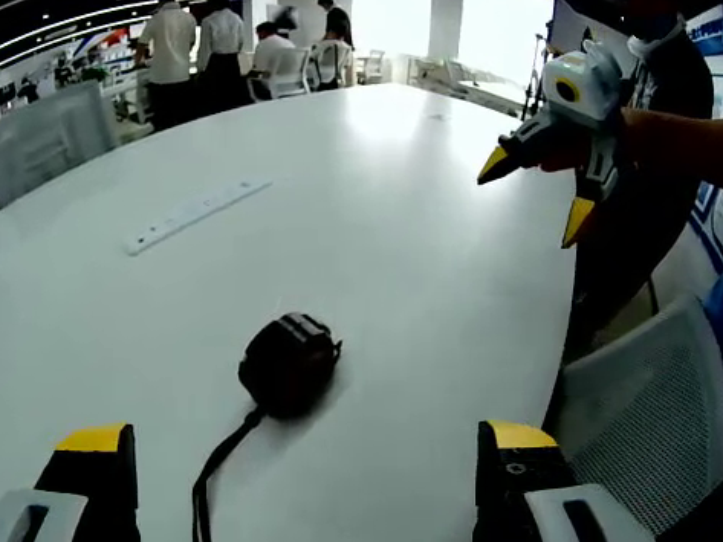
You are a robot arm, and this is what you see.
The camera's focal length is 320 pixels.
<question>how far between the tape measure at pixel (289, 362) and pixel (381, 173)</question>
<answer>0.511 m</answer>
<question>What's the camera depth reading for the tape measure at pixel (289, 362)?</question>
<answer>0.243 m</answer>
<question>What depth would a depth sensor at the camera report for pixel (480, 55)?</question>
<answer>3.841 m</answer>
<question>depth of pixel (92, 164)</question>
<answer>0.636 m</answer>
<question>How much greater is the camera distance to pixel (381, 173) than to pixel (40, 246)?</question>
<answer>0.285 m</answer>
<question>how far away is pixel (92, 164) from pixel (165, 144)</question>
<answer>0.229 m</answer>
